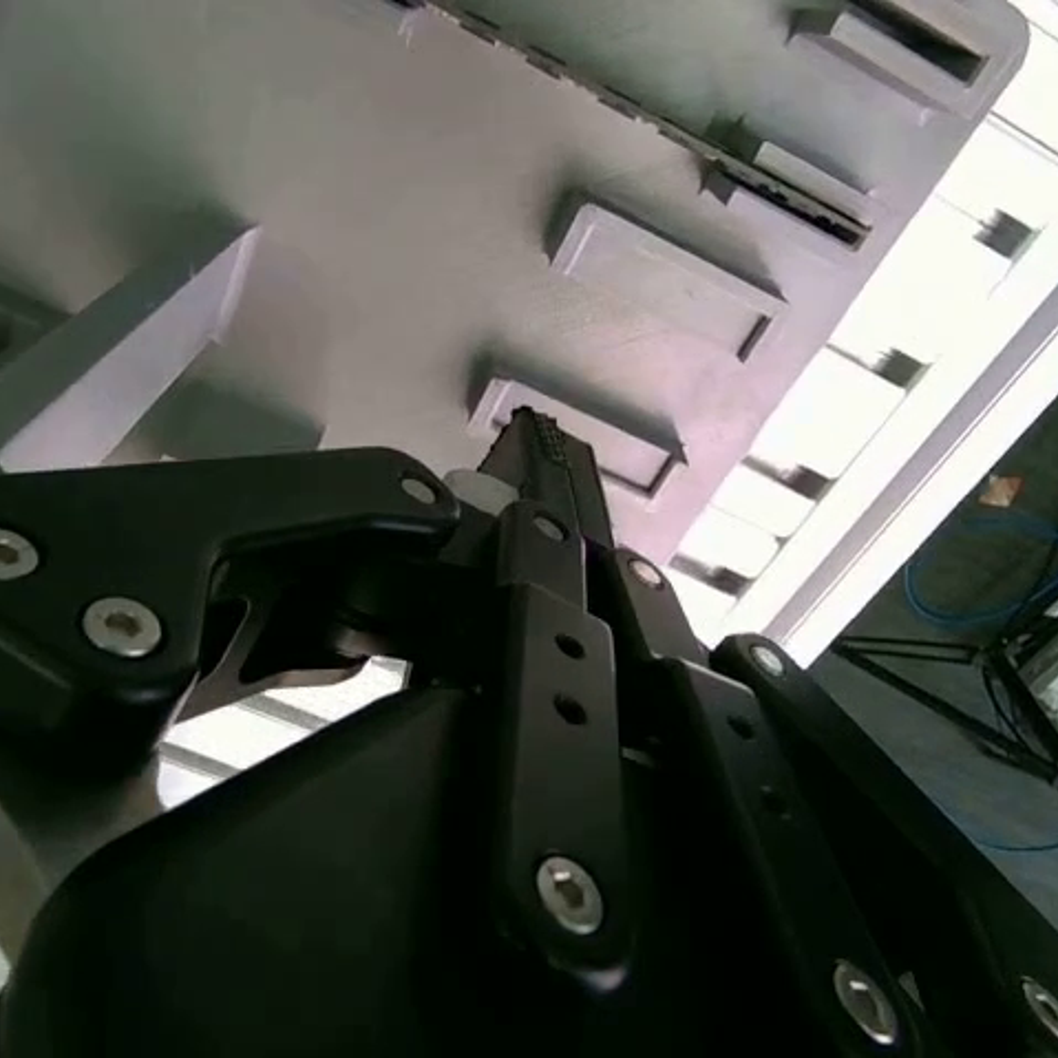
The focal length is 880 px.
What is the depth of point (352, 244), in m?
0.215
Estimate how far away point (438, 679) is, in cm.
11.0
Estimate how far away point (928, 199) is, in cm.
20.7
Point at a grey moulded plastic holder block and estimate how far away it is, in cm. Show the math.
Pixel: (606, 252)
Endpoints: (567, 232), (770, 333)
Span in pixels = √((770 - 567)² + (333 - 232)²) = 227 px
Real span ≈ 5.5 cm
Depth = focal length × real span / span in pixels = 880 × 5.5 / 227 = 21.3 cm
